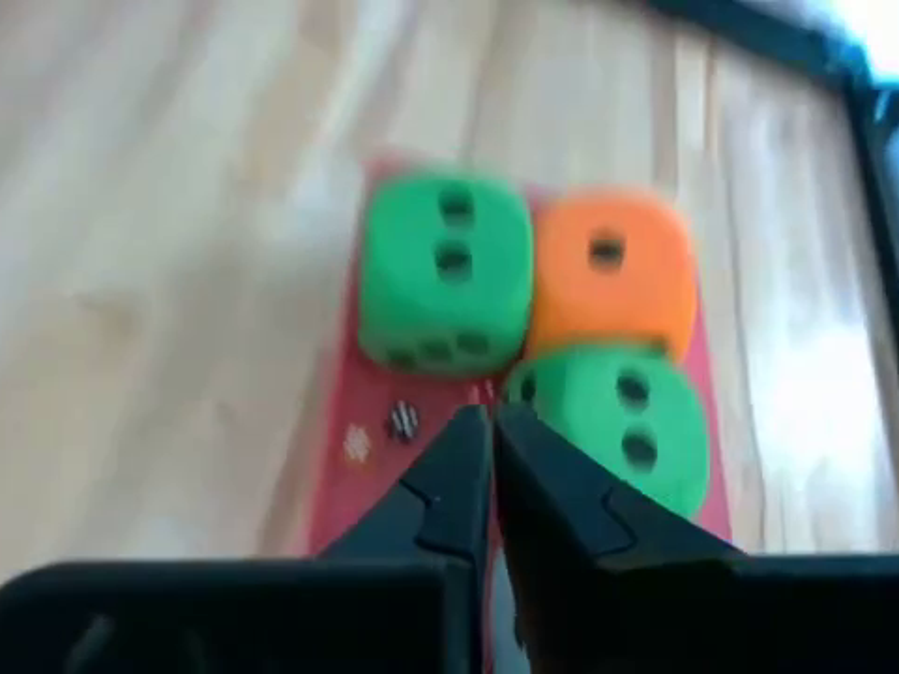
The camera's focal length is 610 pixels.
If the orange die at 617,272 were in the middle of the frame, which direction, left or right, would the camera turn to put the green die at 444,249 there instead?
left

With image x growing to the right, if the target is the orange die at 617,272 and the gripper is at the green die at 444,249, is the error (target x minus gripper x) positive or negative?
positive

